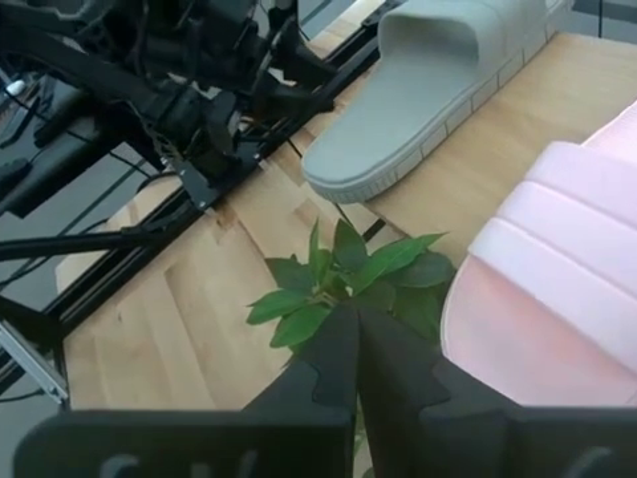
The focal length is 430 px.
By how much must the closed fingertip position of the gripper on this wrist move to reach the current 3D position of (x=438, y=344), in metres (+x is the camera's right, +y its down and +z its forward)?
(0.050, 0.034, 0.106)

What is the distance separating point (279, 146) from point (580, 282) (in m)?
0.53

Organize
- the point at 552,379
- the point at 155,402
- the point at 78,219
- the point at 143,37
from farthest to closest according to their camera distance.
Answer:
1. the point at 78,219
2. the point at 155,402
3. the point at 143,37
4. the point at 552,379

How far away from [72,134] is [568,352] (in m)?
0.99

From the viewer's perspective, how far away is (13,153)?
1003mm

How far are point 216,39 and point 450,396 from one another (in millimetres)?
402

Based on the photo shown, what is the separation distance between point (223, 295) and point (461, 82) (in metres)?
0.38

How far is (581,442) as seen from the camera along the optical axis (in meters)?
0.04

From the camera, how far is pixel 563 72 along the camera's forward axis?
11.90 inches

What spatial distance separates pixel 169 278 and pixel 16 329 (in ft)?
0.75

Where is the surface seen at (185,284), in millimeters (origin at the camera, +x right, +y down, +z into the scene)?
(-185, 64, 596)

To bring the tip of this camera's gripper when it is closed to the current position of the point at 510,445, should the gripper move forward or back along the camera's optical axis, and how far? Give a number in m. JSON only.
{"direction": "back", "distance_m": 0.071}

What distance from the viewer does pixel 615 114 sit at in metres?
0.27

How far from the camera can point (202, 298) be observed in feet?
1.85

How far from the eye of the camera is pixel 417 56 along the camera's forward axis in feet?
1.05

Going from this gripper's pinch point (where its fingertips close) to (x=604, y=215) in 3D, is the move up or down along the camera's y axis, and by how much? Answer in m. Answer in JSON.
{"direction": "up", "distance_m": 0.029}

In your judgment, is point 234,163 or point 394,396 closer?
point 394,396

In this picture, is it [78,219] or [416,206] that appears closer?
[416,206]

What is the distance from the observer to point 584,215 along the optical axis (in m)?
0.18

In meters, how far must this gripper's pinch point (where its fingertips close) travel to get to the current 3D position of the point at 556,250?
0.12

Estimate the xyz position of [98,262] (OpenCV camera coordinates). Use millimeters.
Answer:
(-354, 37, 689)

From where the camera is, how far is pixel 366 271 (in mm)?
237

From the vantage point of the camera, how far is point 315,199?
1.842 feet

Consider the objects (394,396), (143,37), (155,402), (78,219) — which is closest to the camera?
(394,396)

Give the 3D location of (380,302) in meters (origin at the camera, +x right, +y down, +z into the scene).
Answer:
(0.033, 0.034, 0.230)

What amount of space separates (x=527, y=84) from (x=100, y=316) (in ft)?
2.08

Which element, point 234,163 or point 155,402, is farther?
point 234,163
